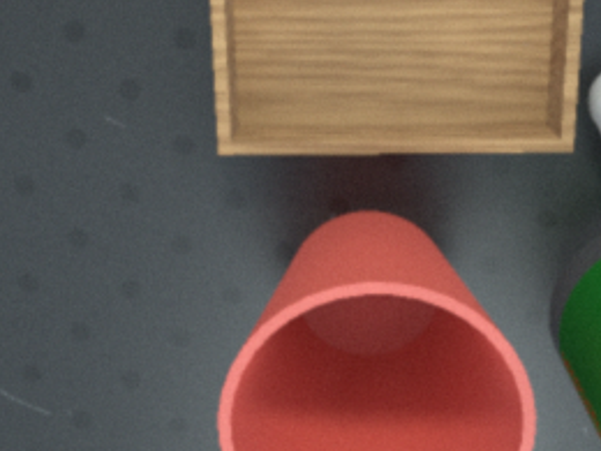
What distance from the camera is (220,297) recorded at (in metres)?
0.300

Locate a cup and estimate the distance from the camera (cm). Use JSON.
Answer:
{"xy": [375, 398], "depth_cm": 27.9}

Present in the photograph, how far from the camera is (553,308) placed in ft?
0.948

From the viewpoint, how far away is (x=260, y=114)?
0.274 metres

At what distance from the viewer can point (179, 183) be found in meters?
0.287

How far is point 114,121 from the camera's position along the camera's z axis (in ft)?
0.920

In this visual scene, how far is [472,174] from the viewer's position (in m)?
0.280

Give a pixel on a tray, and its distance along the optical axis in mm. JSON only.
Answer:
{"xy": [396, 26], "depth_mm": 261}

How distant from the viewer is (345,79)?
0.268 meters
